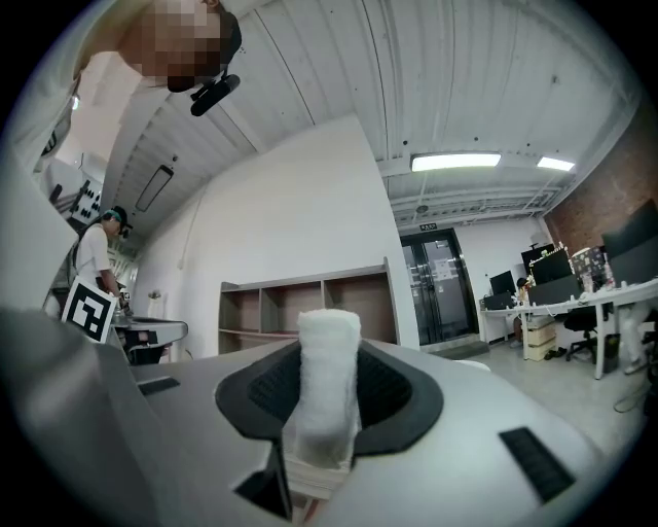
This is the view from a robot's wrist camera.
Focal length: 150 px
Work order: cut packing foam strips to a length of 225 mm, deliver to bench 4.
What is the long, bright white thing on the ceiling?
It is a ceiling light.
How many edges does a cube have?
12 edges
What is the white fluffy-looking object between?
It is between the two black jaws of the gripper.
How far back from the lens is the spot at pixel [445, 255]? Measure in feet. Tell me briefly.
Somewhere near 10.0 ft.
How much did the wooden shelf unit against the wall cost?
The photo can't show what the shelf unit cost.
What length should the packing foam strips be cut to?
225 mm
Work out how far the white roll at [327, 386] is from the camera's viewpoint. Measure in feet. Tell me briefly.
Somewhere near 0.3 ft.
